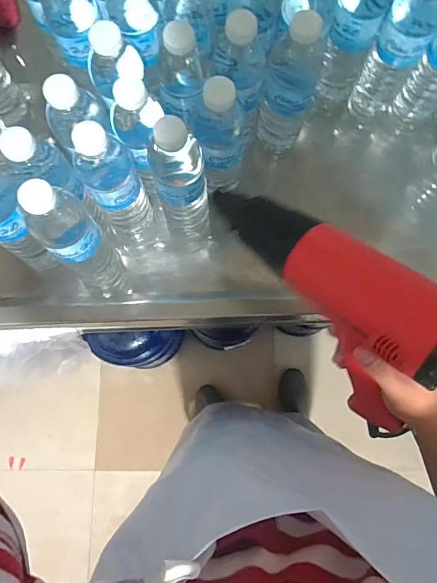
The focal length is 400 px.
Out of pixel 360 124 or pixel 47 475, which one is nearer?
pixel 360 124

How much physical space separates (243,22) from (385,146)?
1.042ft

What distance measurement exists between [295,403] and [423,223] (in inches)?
33.64

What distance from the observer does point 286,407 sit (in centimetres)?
134.4

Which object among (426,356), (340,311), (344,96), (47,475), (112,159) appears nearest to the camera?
(426,356)

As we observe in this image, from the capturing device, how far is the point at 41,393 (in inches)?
53.06

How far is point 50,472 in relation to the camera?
4.389 feet

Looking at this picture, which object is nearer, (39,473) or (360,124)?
(360,124)

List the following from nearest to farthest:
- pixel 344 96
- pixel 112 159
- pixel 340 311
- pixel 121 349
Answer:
pixel 340 311 < pixel 112 159 < pixel 344 96 < pixel 121 349

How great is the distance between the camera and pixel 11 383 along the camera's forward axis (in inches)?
38.37

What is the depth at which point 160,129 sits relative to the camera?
37.3 centimetres

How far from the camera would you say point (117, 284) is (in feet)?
1.84

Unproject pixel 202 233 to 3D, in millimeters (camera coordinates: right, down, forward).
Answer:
(-23, -84, 575)

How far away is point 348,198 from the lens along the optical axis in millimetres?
621

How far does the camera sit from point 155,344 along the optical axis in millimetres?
1053

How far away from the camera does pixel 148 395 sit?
137.6 centimetres

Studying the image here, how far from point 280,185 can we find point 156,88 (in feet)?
0.73

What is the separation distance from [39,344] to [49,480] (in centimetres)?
72.8

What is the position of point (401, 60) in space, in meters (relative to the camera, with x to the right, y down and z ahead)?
(0.229, -0.290, 0.498)

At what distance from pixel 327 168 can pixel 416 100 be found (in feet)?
0.49

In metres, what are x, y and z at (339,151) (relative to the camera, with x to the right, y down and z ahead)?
(0.186, -0.215, 0.607)

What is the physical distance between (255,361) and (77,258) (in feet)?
3.30

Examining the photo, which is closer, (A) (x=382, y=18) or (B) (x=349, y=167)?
(A) (x=382, y=18)
